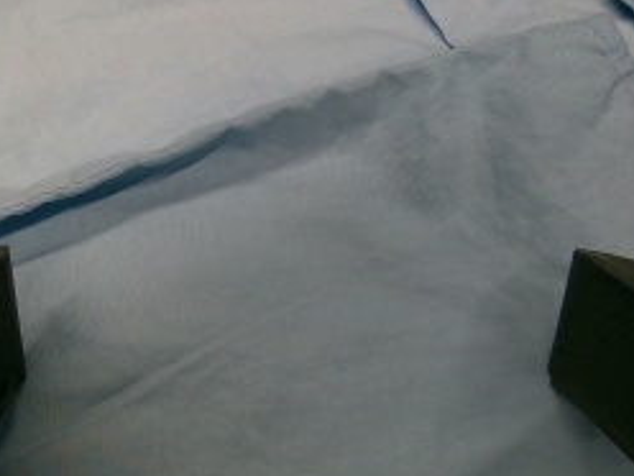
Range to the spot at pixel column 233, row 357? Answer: 117 mm
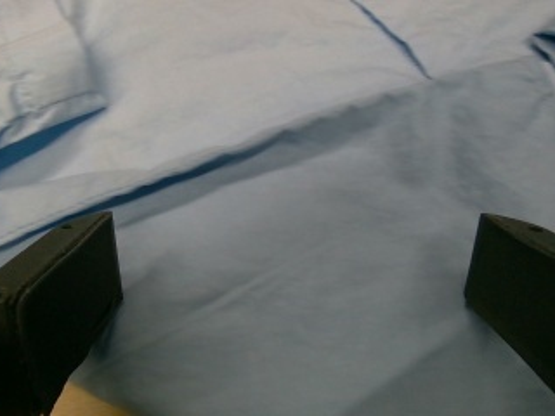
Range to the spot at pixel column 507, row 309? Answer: 91 mm
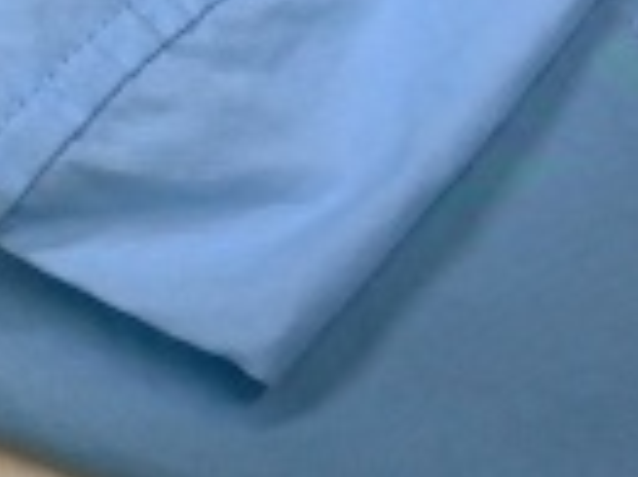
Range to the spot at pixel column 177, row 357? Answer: 95 mm
